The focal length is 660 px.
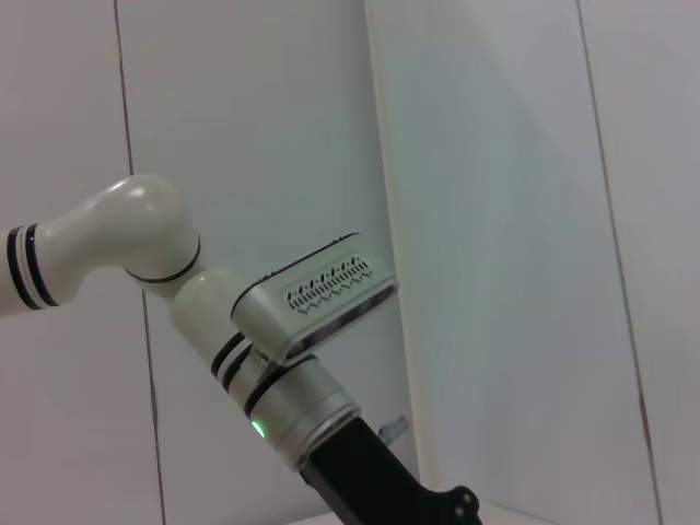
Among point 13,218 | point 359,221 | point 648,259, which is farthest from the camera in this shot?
point 359,221

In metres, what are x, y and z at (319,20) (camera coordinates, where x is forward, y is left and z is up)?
(0.953, 0.054, 0.350)

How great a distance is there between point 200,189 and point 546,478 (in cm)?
54.9

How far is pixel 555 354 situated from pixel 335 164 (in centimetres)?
41.4

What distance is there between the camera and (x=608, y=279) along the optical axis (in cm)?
65.5

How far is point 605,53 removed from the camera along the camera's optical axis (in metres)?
0.634

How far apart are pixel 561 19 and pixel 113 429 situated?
26.77 inches

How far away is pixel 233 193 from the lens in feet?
2.892

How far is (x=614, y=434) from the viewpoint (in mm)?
668

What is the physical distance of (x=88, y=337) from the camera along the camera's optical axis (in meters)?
0.792

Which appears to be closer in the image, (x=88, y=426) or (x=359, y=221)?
(x=88, y=426)

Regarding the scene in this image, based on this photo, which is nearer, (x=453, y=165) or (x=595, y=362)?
(x=595, y=362)

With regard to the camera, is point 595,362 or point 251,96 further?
point 251,96

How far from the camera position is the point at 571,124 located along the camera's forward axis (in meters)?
0.678

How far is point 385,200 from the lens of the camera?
3.241ft

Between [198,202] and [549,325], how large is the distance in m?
0.461

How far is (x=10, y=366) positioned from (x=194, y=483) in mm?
259

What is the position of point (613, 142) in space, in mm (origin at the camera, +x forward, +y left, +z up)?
(636, -244, 116)

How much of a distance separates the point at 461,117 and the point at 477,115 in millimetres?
31

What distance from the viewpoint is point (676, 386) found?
0.601 m

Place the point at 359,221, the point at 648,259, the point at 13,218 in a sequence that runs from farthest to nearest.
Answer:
1. the point at 359,221
2. the point at 13,218
3. the point at 648,259

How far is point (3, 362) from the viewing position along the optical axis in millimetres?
750

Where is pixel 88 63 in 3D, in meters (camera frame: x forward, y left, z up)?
(0.807, 0.325, 0.242)
